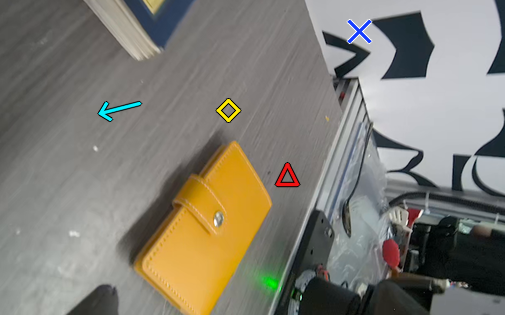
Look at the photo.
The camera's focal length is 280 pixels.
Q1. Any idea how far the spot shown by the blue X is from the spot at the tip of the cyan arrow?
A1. 36.2 centimeters

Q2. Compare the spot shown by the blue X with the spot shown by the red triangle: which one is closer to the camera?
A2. the spot shown by the red triangle

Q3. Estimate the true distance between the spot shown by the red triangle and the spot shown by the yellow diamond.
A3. 11.2 centimeters

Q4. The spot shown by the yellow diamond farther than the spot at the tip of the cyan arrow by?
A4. 8.0 centimeters

